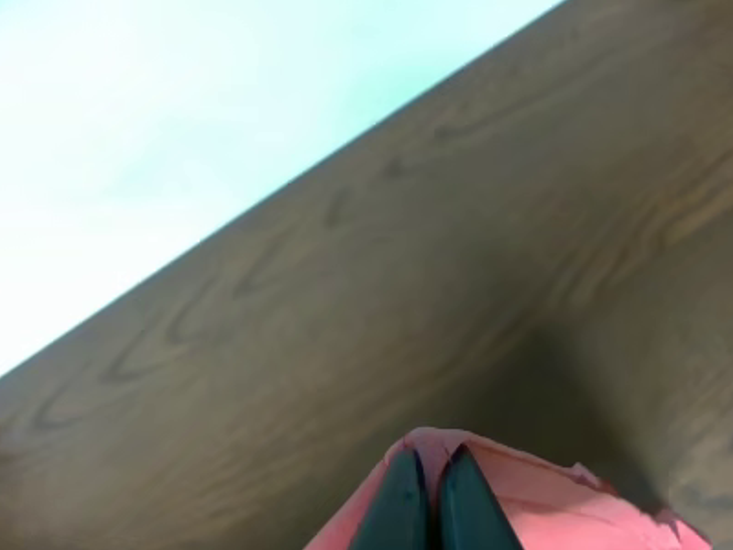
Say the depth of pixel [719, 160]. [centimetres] 55.1 centimetres
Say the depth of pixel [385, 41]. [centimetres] 64.2 centimetres
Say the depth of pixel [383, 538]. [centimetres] 6.8 centimetres
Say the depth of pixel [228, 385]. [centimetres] 68.5 centimetres
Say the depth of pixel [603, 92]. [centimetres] 63.7 centimetres
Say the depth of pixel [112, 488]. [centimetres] 69.3 centimetres
